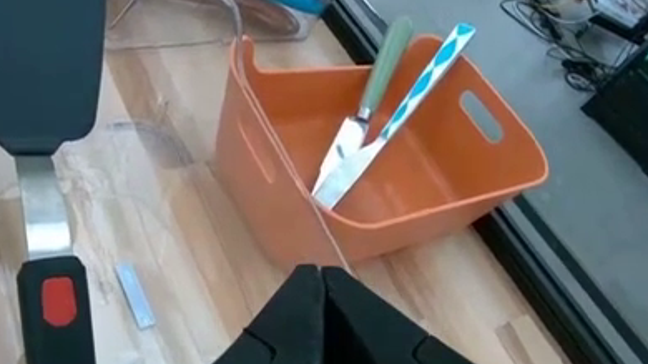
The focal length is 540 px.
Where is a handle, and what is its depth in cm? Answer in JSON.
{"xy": [54, 281], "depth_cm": 21.5}
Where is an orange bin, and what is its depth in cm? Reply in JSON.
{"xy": [462, 158], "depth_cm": 41.5}
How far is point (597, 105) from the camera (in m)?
2.585
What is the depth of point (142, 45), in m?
0.409
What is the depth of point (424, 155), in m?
0.442
